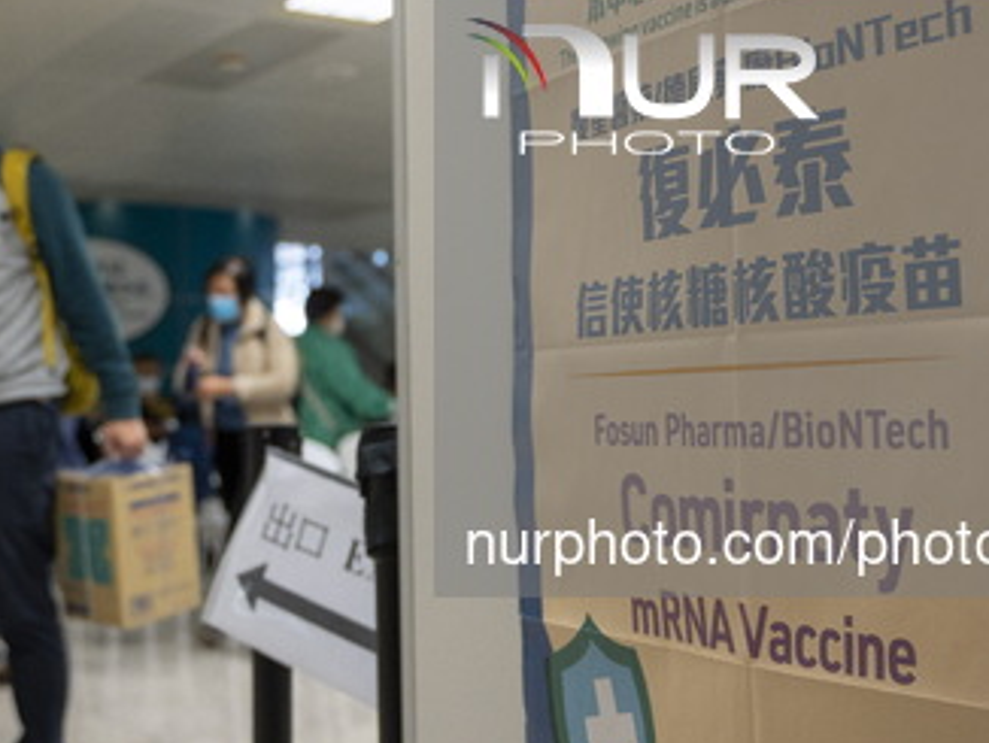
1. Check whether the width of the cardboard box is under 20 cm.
No.
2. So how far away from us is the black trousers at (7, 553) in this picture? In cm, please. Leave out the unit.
384
